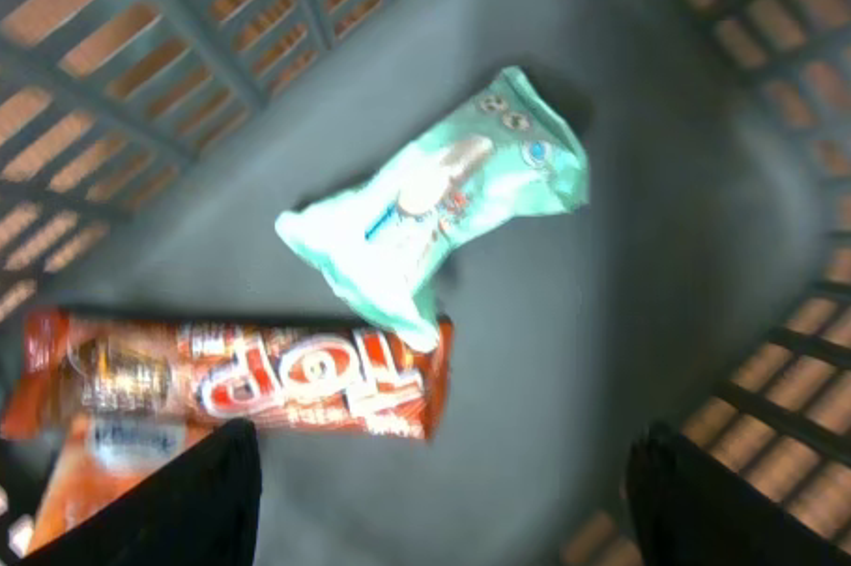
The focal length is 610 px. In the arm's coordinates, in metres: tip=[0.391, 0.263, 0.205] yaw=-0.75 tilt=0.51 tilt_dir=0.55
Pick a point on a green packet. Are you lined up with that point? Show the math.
Green packet: at (496, 165)
Spot straight below the gripper: (384, 330)
Gap right in the image ≈ 0.041 m
Gap up in the image ≈ 0.067 m
Image right, in the arm's axes = (cos(yaw), sin(yaw)) = (cos(-0.75), sin(-0.75)) = (0.732, -0.682)
Image up, in the arm's axes = (-sin(yaw), cos(yaw)) = (0.682, 0.732)
Move = gap right × image right + gap up × image up = 0.041 × (0.732, -0.682) + 0.067 × (0.682, 0.732) = (0.076, 0.021) m
Goal = tip + move = (0.391, 0.263) + (0.076, 0.021) = (0.467, 0.284) m
Distance to move = √(0.076² + 0.021²) = 0.079 m
Lined up (within 0.02 m)? 0.079 ≥ 0.02, so no
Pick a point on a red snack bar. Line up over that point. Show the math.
Red snack bar: at (330, 378)
Spot straight below the gripper: (384, 330)
Gap right in the image ≈ -0.023 m
Gap up in the image ≈ -0.020 m
Image right, in the arm's axes = (cos(yaw), sin(yaw)) = (cos(-0.75), sin(-0.75)) = (0.732, -0.682)
Image up, in the arm's axes = (-sin(yaw), cos(yaw)) = (0.682, 0.732)
Move = gap right × image right + gap up × image up = -0.023 × (0.732, -0.682) + (-0.020) × (0.682, 0.732) = (-0.030, 0.001) m
Goal = tip + move = (0.391, 0.263) + (-0.030, 0.001) = (0.361, 0.264) m
Distance to move = √((-0.030)² + 0.001²) = 0.030 m
Lined up before moving (within 0.02 m)? 0.030 ≥ 0.02, so no
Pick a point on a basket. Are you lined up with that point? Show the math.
Basket: at (137, 68)
Spot straight below the gripper: (384, 330)
Gap right in the image ≈ -0.074 m
Gap up in the image ≈ 0.084 m
Image right, in the arm's axes = (cos(yaw), sin(yaw)) = (cos(-0.75), sin(-0.75)) = (0.732, -0.682)
Image up, in the arm's axes = (-sin(yaw), cos(yaw)) = (0.682, 0.732)
Move = gap right × image right + gap up × image up = -0.074 × (0.732, -0.682) + 0.084 × (0.682, 0.732) = (0.003, 0.112) m
Goal = tip + move = (0.391, 0.263) + (0.003, 0.112) = (0.394, 0.375) m
Distance to move = √(0.003² + 0.112²) = 0.112 m
Lined up (within 0.02 m)? 0.112 ≥ 0.02, so no
